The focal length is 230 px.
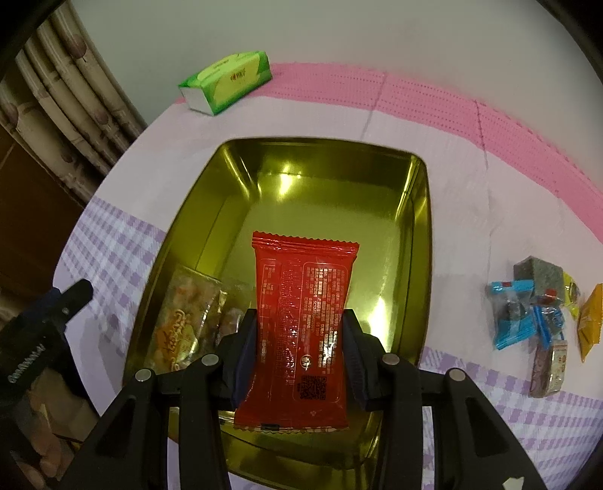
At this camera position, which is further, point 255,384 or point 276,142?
point 276,142

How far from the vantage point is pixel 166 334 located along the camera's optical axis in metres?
0.129

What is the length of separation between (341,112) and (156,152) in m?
0.285

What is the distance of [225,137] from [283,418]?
1.011ft

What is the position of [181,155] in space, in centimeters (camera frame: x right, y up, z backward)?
(-16.4, 14.0, -27.1)

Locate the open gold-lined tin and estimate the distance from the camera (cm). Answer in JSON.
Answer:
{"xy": [418, 211], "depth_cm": 15.0}

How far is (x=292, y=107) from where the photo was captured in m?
0.273

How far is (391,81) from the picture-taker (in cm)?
27.3

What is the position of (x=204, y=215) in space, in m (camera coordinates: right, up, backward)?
(-0.083, 0.035, -0.188)

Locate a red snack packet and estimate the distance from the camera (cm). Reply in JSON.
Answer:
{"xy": [302, 324], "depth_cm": 11.0}

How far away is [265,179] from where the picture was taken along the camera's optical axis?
21.8 cm

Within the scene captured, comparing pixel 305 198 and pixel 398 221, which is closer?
pixel 398 221

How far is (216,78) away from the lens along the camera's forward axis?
255 mm

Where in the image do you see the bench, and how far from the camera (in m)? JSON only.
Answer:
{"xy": [471, 211], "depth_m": 0.175}

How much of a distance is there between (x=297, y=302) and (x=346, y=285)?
0.027m

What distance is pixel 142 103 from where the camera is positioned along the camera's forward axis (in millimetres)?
597

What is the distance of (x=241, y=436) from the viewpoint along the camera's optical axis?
0.130 meters

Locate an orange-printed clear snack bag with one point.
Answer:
(181, 324)

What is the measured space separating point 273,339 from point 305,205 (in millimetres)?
126

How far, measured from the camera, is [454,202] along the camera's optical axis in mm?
181

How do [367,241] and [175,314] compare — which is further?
[367,241]
